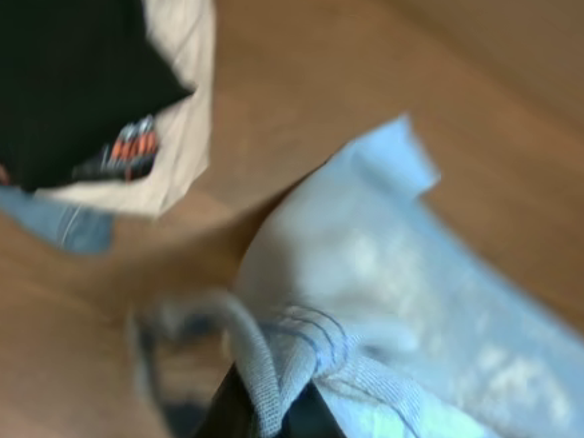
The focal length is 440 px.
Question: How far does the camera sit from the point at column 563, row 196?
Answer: 0.648m from the camera.

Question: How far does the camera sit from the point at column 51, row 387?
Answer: 0.419m from the camera.

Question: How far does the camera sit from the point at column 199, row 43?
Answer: 0.460m from the camera.

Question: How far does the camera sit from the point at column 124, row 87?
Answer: 0.367m from the camera.

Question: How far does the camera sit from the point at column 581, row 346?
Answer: 0.611m from the camera.

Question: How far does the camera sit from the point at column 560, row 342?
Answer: 0.591m from the camera.

